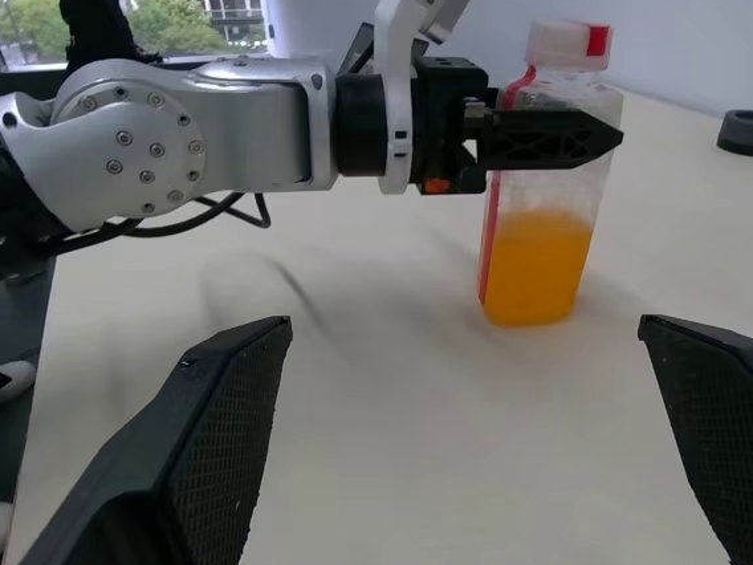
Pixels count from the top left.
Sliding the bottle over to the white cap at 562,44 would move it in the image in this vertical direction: up.
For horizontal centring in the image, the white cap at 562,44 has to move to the left.
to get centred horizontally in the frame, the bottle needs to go left.
